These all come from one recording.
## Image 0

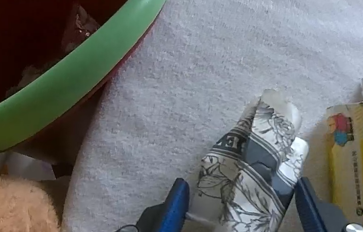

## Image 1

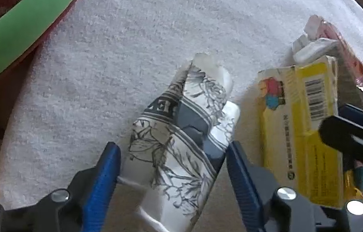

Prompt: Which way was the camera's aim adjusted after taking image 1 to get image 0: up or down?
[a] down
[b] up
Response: b

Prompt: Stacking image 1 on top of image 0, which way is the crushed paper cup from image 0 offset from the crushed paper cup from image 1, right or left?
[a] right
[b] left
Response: a

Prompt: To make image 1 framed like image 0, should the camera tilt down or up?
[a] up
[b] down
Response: a

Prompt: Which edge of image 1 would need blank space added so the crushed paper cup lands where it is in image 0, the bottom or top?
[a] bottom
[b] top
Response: b

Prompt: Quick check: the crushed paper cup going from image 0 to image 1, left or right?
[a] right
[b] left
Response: b

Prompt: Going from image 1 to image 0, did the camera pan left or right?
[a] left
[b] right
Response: a

